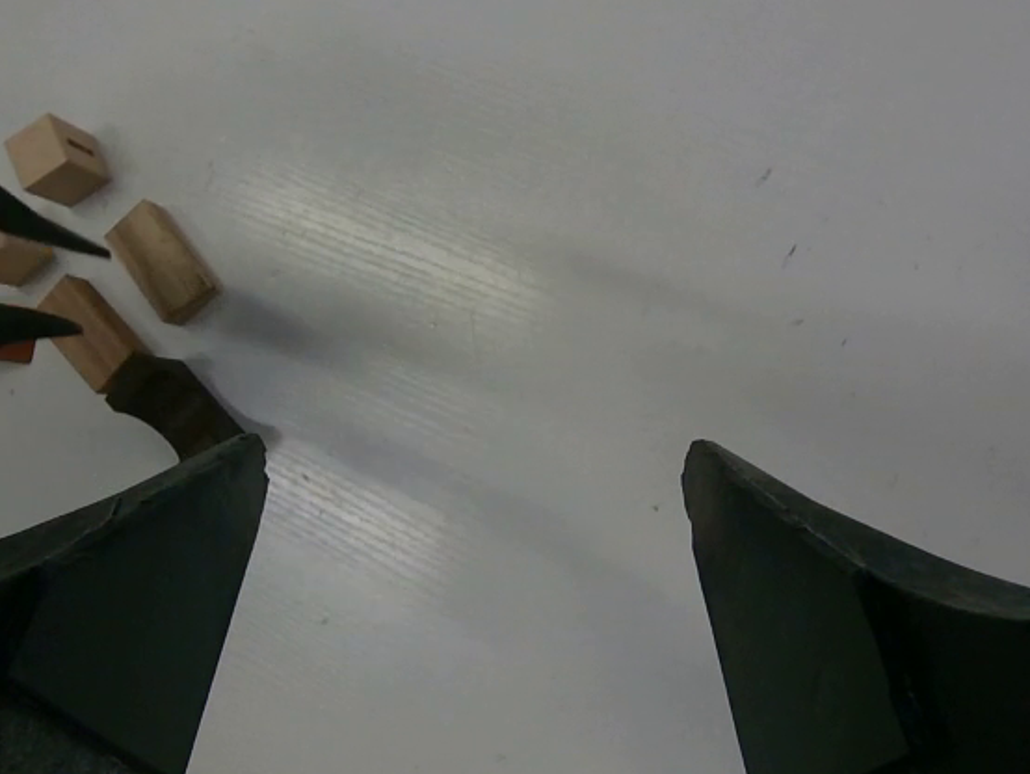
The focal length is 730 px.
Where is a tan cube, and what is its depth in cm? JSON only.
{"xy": [56, 157], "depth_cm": 35.7}
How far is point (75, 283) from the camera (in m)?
0.370
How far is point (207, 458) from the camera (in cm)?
12.7
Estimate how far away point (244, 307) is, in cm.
36.3
